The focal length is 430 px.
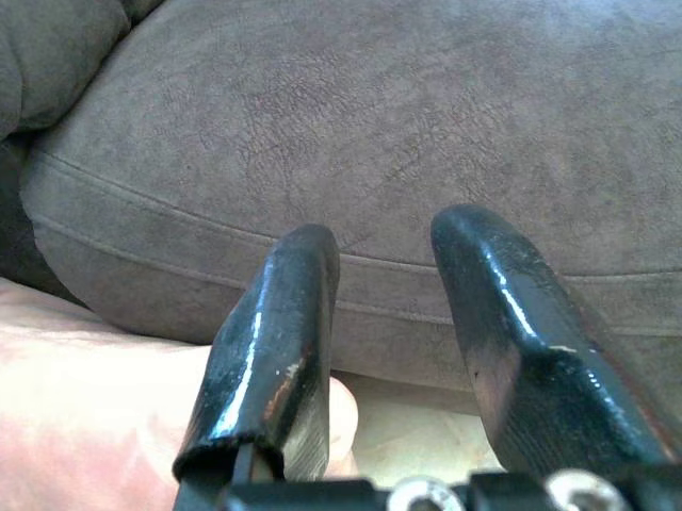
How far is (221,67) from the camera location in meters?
0.26

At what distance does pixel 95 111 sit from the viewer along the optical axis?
0.839 feet

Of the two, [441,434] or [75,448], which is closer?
[75,448]

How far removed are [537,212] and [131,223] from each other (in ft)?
0.75

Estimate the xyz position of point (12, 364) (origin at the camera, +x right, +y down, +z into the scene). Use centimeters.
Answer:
(-22.6, 8.3, 29.1)

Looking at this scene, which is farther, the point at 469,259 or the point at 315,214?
the point at 315,214

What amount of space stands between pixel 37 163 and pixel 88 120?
0.135ft

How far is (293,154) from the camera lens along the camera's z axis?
0.782ft

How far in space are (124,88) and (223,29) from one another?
0.244ft

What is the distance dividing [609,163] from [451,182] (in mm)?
84

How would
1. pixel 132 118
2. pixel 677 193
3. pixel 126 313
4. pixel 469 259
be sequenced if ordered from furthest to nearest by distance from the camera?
pixel 126 313, pixel 132 118, pixel 677 193, pixel 469 259

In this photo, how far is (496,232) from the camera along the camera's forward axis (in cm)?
7.5

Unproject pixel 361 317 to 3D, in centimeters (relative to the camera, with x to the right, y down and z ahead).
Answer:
(1.3, 4.6, 26.9)

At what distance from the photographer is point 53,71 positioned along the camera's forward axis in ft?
0.78

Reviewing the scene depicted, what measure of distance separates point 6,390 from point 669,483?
1.159 feet

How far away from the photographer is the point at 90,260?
270 mm

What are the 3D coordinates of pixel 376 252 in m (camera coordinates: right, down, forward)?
(0.020, 0.004, 0.240)

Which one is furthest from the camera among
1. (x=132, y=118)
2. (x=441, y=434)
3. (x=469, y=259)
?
(x=441, y=434)

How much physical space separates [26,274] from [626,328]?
0.44 m

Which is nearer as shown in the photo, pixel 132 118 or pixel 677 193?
pixel 677 193

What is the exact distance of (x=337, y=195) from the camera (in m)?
0.23

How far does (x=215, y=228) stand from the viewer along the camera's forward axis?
246 mm

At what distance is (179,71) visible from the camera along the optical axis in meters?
0.26
